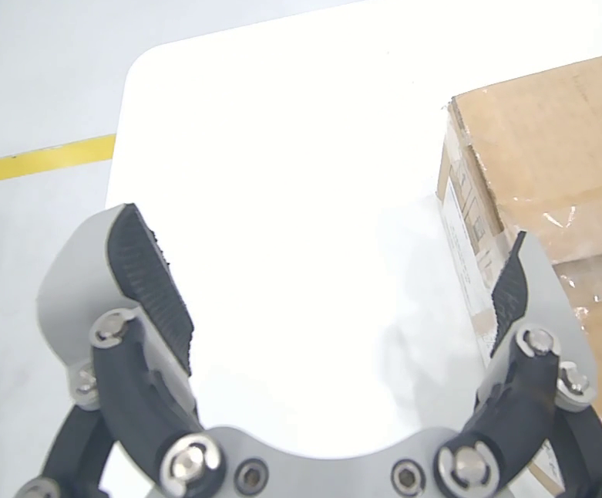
### Please identify which of the table seen at column 285, row 115 and the surface at column 425, row 363 is nearest the camera. Return JSON.
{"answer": "surface at column 425, row 363"}

### From the camera, how far is the surface at column 273, row 3? (Unit: centimetres) Return JSON.
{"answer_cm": 136.2}

### What is the distance between the camera and the surface at column 47, row 427? (Unit: centimetres) Return JSON.
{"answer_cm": 113.1}

### i need the depth for the surface at column 113, row 9
(Unit: centimetres) Return JSON.
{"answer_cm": 157.2}

### Depth estimate for the surface at column 315, row 365, please. (Unit: centimetres) Return JSON.
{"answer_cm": 36.5}

### which one is more distant the surface at column 69, row 160 or the surface at column 445, row 260
Return JSON.
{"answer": "surface at column 69, row 160"}

